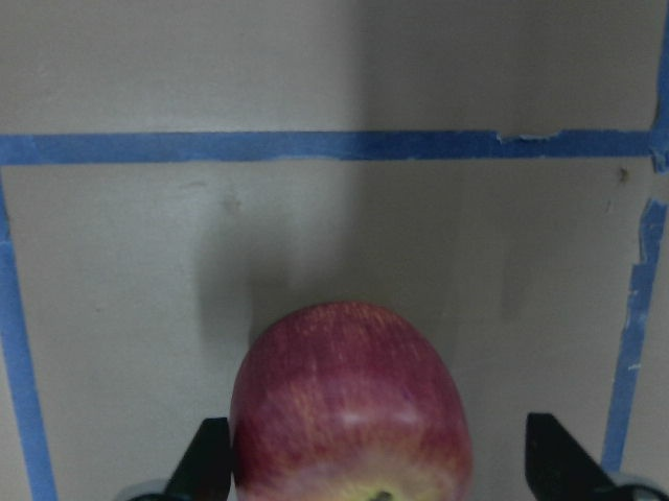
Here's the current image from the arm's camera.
Operator: gripper to the apple at pixel (347, 412) move?? left right up down fwd back
Give it in centimetres.
Robot: left by 1.0cm / up by 2.0cm / back by 3.4cm
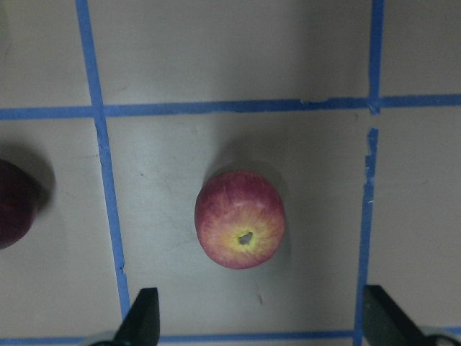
Operator: gripper to the apple at pixel (239, 205) move?? left right up down fwd back
Give it in centimetres.
Robot: left by 0.8cm / up by 2.5cm / forward by 8.7cm
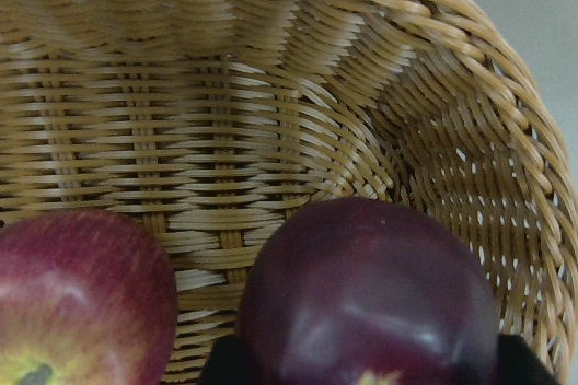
Operator: gripper to the red apple at pixel (77, 294) move?? left right up down fwd back
Give it in centimetres.
Robot: left by 8.4cm / up by 2.4cm / back by 1.1cm
